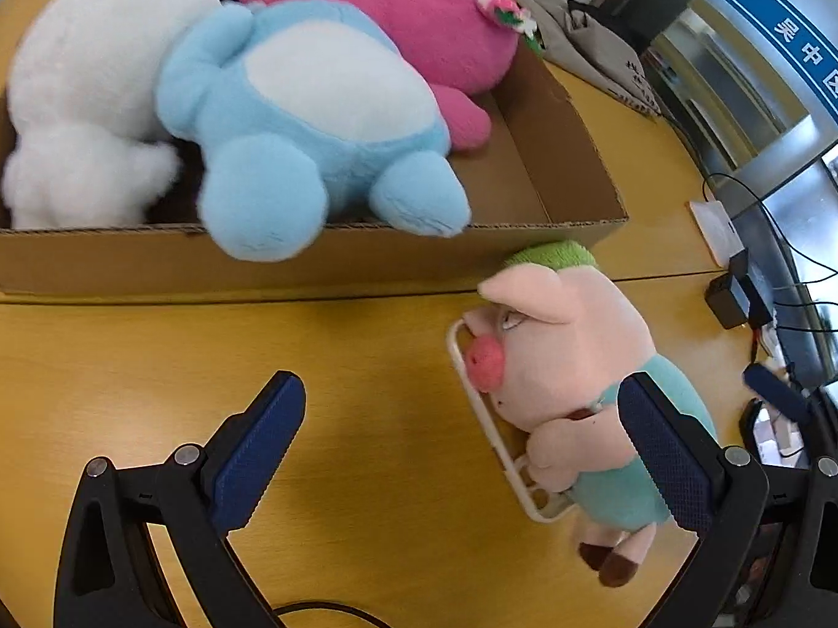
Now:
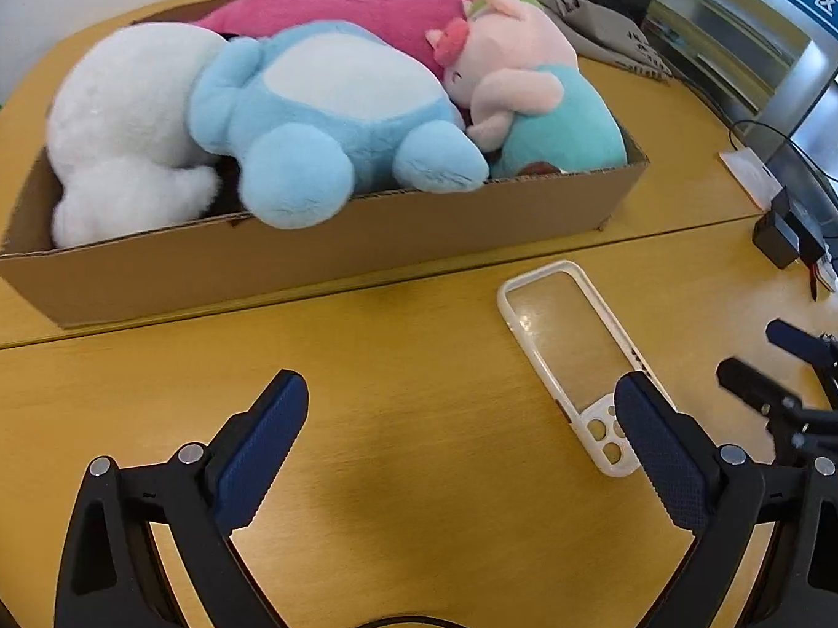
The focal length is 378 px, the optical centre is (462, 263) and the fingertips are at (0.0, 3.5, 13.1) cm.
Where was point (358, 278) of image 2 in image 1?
[316, 288]
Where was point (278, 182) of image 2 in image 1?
[242, 209]
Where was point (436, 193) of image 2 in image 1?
[411, 234]
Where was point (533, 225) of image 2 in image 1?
[499, 263]
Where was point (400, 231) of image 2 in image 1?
[364, 260]
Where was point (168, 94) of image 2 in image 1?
[139, 61]
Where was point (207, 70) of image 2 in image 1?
[188, 37]
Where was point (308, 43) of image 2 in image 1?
[304, 28]
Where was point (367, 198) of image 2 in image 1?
[337, 229]
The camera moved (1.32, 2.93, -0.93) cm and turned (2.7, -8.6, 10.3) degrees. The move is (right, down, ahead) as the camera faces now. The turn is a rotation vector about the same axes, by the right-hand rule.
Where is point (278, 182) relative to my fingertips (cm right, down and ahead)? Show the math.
In image 1: (242, 209)
Lens distortion: too large to triangulate
Depth ≈ 12.8 cm
Right of the camera ≈ -6.9 cm
Down from the camera ≈ -3.0 cm
From the fingertips = (right, down, depth) - fingertips = (-6.9, -3.0, 12.8) - (0.0, 3.5, 13.1) = (-6.9, -6.5, -0.3) cm
Between the fingers? no
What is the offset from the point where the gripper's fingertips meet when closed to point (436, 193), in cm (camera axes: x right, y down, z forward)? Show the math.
In image 1: (411, 234)
Lens distortion: small
Corrected for the turn = (411, 234) rotated by (-2.7, 8.6, -10.3) degrees = (465, 256)
Shift in y = 256 - 193 = 63 px
Pixels from centre = 256 - 263 = -7 px
Depth = (focal length · move down - pixels from centre · move ahead) / shift = (378 · 2.93 - (-7) · (-0.93)) / 63 = (1107.54 - 6.51) / 63 = 1101.03 / 63 = 17.5 cm
Right of the camera = (x - centre x) · depth / focal length = (436 - 462) · 17.5 / 378 = -1.2 cm
Down from the camera = (y - centre y) · depth / focal length = (193 - 263) · 17.5 / 378 = -3.2 cm
From the fingertips = (right, down, depth) - fingertips = (-1.2, -3.2, 17.5) - (0.0, 3.5, 13.1) = (-1.2, -6.7, 4.4) cm
Between the fingers? no
